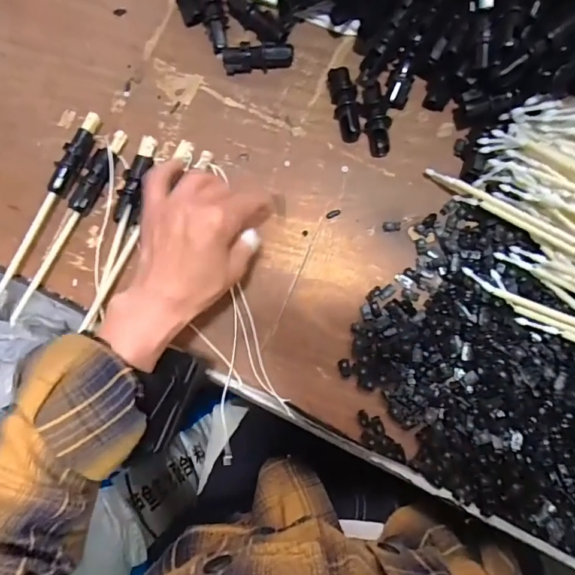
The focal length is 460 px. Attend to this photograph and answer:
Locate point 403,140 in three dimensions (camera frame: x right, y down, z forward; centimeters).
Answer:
(10.7, -13.6, 42.4)

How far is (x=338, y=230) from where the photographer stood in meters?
0.419

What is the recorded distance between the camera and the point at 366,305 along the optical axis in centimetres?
40.1

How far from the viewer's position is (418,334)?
388mm

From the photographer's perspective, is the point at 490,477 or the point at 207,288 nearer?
the point at 207,288

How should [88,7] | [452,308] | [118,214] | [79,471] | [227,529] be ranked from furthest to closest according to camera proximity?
1. [88,7]
2. [118,214]
3. [452,308]
4. [227,529]
5. [79,471]

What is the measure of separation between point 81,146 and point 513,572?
0.520 meters

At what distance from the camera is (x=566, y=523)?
1.151ft

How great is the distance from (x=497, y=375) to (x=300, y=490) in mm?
188

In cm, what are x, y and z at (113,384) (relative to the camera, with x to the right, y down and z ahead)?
(-10.7, 6.0, 28.2)

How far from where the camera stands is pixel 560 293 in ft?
1.213

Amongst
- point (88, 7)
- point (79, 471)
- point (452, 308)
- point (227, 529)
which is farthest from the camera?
point (88, 7)

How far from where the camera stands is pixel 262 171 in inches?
17.05

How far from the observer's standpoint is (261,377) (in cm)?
40.2

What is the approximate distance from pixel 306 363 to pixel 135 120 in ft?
0.959

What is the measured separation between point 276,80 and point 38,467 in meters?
0.381

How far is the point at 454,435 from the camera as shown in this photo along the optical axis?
1.210ft

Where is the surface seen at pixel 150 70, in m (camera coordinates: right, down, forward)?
(-0.139, -0.219, 0.463)

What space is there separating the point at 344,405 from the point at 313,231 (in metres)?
0.158

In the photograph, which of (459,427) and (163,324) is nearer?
(163,324)

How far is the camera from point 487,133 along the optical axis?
1.282 ft

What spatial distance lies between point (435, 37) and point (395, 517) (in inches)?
15.75

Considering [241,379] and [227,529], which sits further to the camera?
[241,379]
